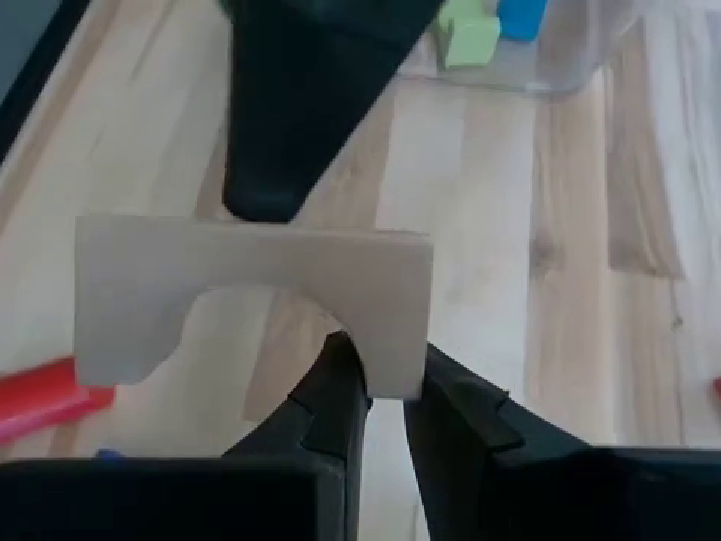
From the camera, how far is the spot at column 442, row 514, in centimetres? 7.8 cm.
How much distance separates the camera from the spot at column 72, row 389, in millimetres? 212 mm.
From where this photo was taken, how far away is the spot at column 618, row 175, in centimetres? 29.6 cm.
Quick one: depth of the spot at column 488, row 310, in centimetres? 26.0 cm.
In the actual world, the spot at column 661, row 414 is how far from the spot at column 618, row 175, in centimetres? 13.7 cm.
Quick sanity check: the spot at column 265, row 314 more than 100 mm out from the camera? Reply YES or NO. YES.
